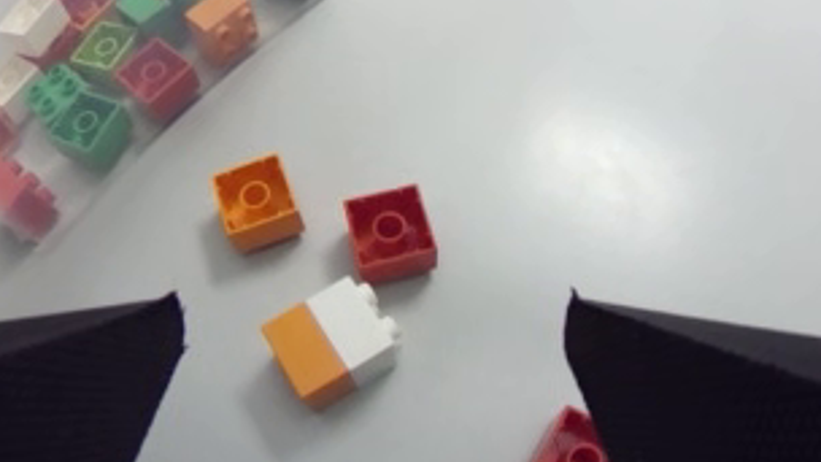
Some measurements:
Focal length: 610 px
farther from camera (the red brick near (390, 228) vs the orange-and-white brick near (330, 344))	The red brick
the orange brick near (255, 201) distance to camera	266 mm
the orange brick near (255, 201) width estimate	34 mm
